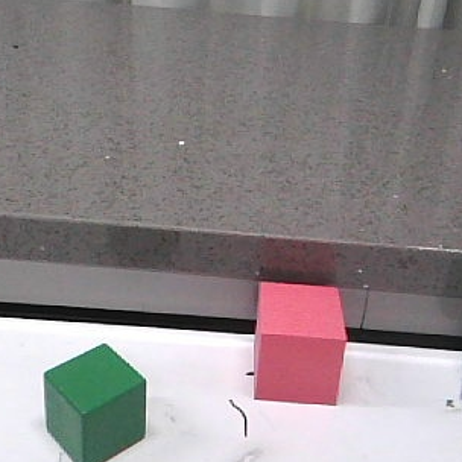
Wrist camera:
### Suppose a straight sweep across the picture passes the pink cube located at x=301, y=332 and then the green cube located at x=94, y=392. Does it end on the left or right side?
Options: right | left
left

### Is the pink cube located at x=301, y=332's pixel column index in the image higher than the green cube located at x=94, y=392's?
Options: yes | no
yes

